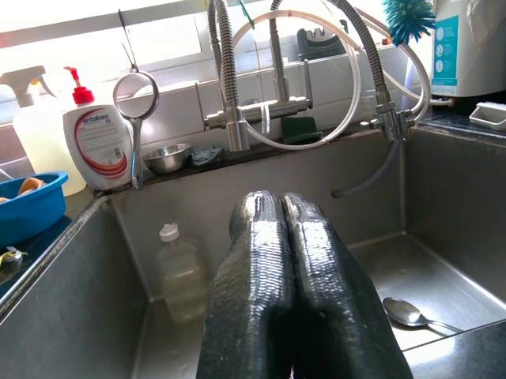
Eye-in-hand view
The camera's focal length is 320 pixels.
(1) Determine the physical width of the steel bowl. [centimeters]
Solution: about 7.5 centimetres
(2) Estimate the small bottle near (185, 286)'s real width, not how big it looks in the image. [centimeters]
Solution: about 7.0 centimetres
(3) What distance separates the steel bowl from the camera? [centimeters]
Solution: about 51.4 centimetres
